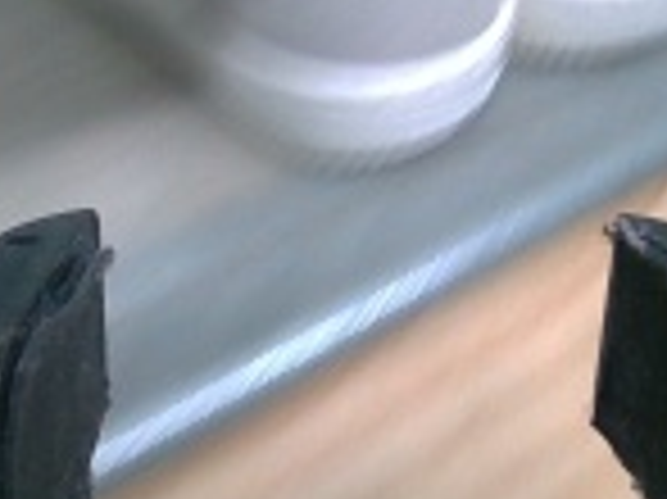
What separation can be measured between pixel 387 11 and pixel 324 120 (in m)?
0.026

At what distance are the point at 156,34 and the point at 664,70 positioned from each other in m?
0.111

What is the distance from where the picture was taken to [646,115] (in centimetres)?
20.9

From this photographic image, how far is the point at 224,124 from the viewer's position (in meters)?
0.203

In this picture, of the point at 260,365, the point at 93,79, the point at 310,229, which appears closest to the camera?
the point at 260,365

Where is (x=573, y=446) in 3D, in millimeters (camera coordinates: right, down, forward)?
(39, 32, 166)

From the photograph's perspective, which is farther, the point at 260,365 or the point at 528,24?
the point at 528,24

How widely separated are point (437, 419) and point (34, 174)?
91 millimetres

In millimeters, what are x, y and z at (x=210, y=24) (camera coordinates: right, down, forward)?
(-24, -44, 193)

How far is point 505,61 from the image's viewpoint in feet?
0.734

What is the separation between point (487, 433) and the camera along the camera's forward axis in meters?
0.166

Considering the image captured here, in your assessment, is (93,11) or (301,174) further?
(93,11)

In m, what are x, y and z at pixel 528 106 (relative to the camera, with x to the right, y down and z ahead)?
(0.041, -0.031, 0.213)

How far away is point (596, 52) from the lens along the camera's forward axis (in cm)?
22.3

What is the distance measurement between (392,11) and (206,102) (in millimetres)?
48

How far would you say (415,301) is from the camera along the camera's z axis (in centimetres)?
17.7

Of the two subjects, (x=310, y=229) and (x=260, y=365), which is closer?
(x=260, y=365)

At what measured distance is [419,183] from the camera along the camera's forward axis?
0.645ft

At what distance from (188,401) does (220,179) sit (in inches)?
2.01

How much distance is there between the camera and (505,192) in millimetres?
194

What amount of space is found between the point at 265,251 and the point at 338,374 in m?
0.028

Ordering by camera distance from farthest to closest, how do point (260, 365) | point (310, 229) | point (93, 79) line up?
point (93, 79), point (310, 229), point (260, 365)

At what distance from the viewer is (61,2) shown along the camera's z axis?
0.727 feet
